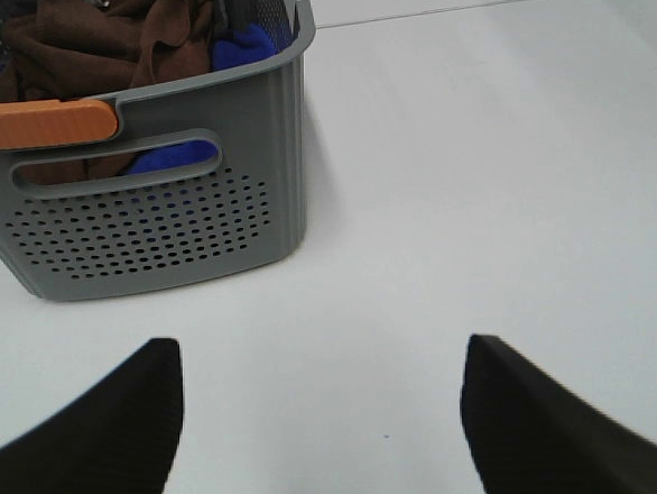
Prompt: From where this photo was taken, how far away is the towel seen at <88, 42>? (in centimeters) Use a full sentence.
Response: The range from the camera to the towel seen at <88, 42> is 43.9 centimeters.

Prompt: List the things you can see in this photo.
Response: There is a grey basket with an orange handle, brown and blue cloth inside it, a white surface, and two black gripper fingers.

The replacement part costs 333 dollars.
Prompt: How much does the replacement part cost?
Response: The replacement part costs 333 dollars.

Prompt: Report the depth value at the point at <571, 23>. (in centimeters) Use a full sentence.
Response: Relative to the camera, the point at <571, 23> sits at a depth of 70.1 centimeters.

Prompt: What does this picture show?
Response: A grey plastic basket holding brown and blue fabric sits on a white surface, with the dark fingers of a gripper at the bottom of the view.

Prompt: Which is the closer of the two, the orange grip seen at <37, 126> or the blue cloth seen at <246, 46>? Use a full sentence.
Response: Of the orange grip seen at <37, 126> and the blue cloth seen at <246, 46>, the one in front from the camera's view is the orange grip.

